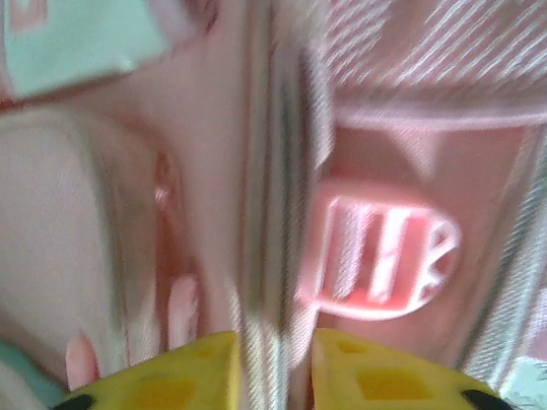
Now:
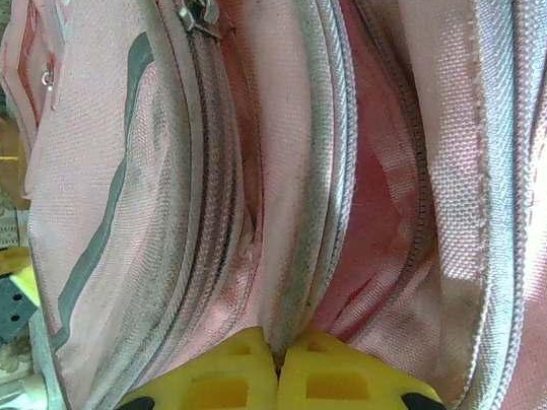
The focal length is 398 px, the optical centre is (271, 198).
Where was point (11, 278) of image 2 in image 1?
out of view
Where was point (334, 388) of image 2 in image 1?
on the gripper
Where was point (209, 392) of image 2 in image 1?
on the gripper
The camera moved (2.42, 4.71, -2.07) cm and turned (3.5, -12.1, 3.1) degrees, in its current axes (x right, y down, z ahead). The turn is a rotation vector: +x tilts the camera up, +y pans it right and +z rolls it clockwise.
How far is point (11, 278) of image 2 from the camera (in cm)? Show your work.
Match in image 1: out of view, so can't triangulate
Depth ~ 28.3 cm
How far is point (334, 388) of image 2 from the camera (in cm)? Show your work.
Match in image 1: it moves with the camera, so can't triangulate
Depth ~ 7.2 cm
